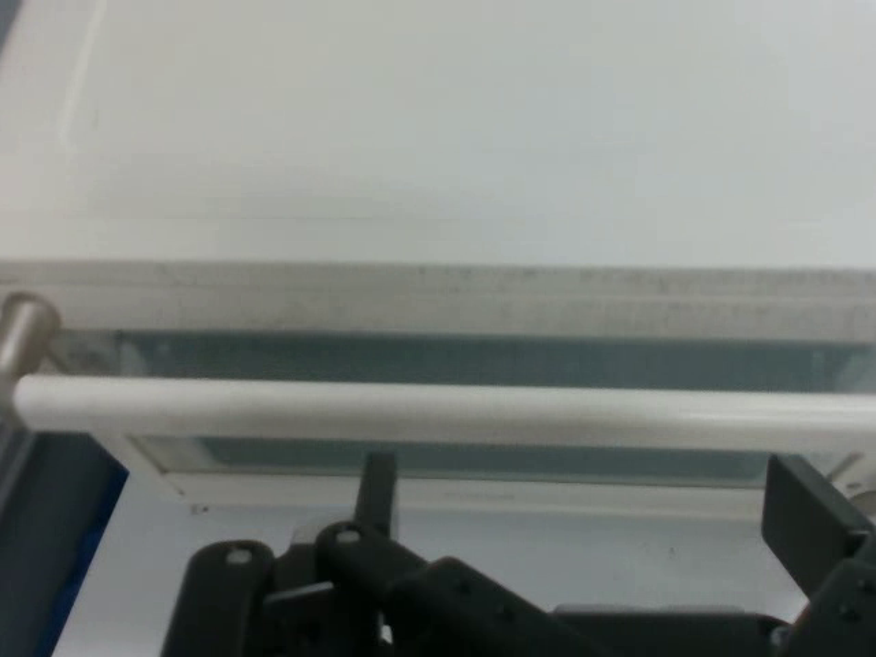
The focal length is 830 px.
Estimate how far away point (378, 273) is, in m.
0.32
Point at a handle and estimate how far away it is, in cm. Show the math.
Position in the image: (438, 412)
Edge pixels: (444, 442), (445, 386)
Span in pixels = √((445 − 444)² + (442 − 386)²) = 56 px
True span ≈ 2.2 cm
Depth = focal length × true span / span in pixels = 830 × 2.2 / 56 = 32.6 cm
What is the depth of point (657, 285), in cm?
31.6
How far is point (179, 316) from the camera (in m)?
0.35
